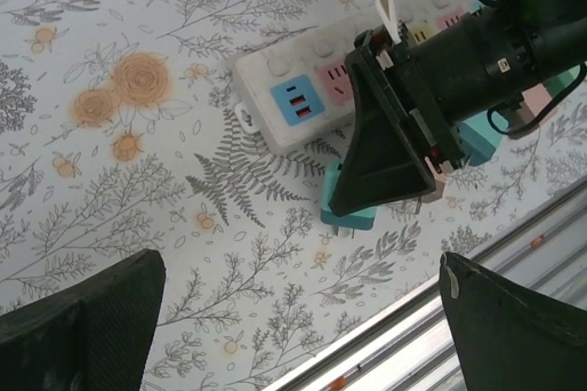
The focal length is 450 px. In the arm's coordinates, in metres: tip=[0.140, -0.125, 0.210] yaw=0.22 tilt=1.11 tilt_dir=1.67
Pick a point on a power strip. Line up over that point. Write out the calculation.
Power strip: pixel (291, 85)
Where the gripper would land: (238, 286)
Error right in the picture ≈ 0.032 m
Error up in the picture ≈ 0.153 m
Picture right, in the arm's axes = (cos(yaw), sin(yaw)) = (cos(0.22), sin(0.22)) = (0.976, 0.218)
Picture up, in the arm's axes = (-sin(yaw), cos(yaw)) = (-0.218, 0.976)
Move = error right × picture right + error up × picture up = 0.032 × (0.976, 0.218) + 0.153 × (-0.218, 0.976) = (-0.002, 0.156) m
Goal = tip + move = (0.140, -0.125) + (-0.002, 0.156) = (0.138, 0.031) m
Length of the move = √((-0.002)² + 0.156²) = 0.156 m
Already lined up (within 0.02 m)? 0.156 ≥ 0.02, so no
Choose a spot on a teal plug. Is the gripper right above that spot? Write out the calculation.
Teal plug: pixel (362, 220)
Where the gripper would land: (238, 286)
Error right in the picture ≈ 0.089 m
Error up in the picture ≈ 0.050 m
Picture right, in the arm's axes = (cos(yaw), sin(yaw)) = (cos(0.22), sin(0.22)) = (0.976, 0.218)
Picture up, in the arm's axes = (-sin(yaw), cos(yaw)) = (-0.218, 0.976)
Move = error right × picture right + error up × picture up = 0.089 × (0.976, 0.218) + 0.050 × (-0.218, 0.976) = (0.076, 0.068) m
Goal = tip + move = (0.140, -0.125) + (0.076, 0.068) = (0.216, -0.057) m
Length of the move = √(0.076² + 0.068²) = 0.102 m
Lined up (within 0.02 m)? 0.102 ≥ 0.02, so no
